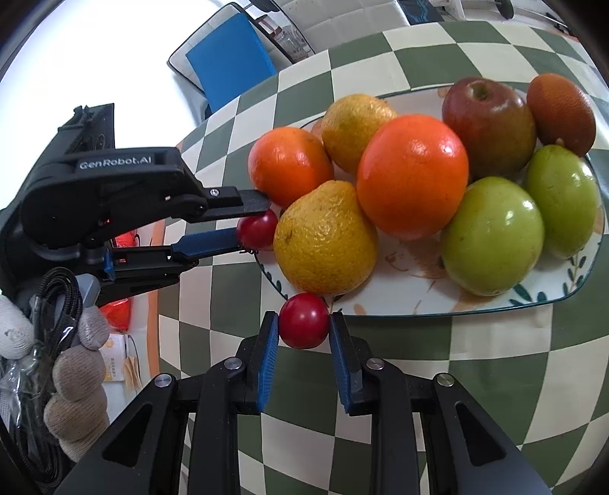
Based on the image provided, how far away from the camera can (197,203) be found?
11.0 cm

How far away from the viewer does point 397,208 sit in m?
0.090

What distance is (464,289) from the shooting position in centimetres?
10.8

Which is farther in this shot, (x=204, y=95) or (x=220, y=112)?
(x=204, y=95)

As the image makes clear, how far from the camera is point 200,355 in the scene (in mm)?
254

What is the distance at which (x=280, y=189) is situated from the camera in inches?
5.66

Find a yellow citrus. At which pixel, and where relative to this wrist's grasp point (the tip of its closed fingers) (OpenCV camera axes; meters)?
(324,240), offset (0.009, -0.045, -0.018)

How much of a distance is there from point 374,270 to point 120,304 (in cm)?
52.4

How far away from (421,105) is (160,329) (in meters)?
0.440

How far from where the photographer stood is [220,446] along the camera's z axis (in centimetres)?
4.1

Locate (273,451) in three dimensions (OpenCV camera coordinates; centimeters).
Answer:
(-3.0, 19.6, 17.7)

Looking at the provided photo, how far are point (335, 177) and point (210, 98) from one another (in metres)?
0.853

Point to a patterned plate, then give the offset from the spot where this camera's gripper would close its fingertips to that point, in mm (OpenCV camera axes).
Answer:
(419, 305), offset (64, -11, -11)

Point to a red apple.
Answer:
(489, 122)

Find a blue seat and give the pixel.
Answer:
(228,57)

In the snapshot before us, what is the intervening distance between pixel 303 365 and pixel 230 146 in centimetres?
28.1

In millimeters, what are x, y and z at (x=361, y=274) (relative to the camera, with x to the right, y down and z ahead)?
(32, 8, 123)

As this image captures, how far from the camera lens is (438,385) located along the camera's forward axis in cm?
6.0

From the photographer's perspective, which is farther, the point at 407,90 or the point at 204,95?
the point at 204,95

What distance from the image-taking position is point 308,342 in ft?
0.369

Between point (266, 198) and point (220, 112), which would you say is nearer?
point (266, 198)
